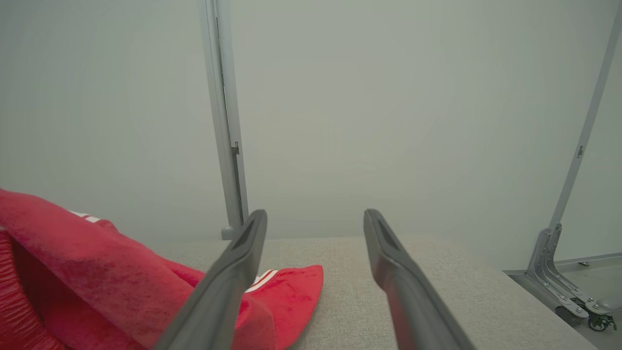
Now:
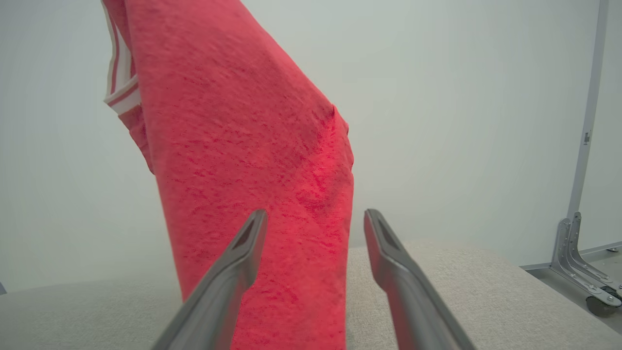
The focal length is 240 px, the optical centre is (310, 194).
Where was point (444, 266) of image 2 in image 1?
[431, 265]
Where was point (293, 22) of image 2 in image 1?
out of view
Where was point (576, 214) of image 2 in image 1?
[557, 225]
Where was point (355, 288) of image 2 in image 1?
[336, 281]
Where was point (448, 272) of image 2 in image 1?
[434, 273]
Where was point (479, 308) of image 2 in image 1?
[465, 314]
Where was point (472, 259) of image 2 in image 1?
[459, 261]
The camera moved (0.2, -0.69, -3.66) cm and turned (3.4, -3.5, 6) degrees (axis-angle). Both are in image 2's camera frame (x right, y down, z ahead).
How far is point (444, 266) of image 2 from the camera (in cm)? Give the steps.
Match in image 1: (431, 265)
Lens distortion: small
Without the rotation = (431, 265) rotated by (-3.4, 3.5, -6) degrees = (460, 269)
Disparity in x = 460 - 444 = 16 px
Pixels from centre = 460 - 310 = 150 px
Depth = (focal length * move right - pixels from centre * move ahead) / disparity = (240 * 0.2 - 150 * (-3.66)) / 16 = (48 - (-549)) / 16 = 597 / 16 = 37.3 cm
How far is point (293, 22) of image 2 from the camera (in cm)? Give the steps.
Match in image 1: out of view, so can't triangulate
Depth by eye ≈ 49.1 cm
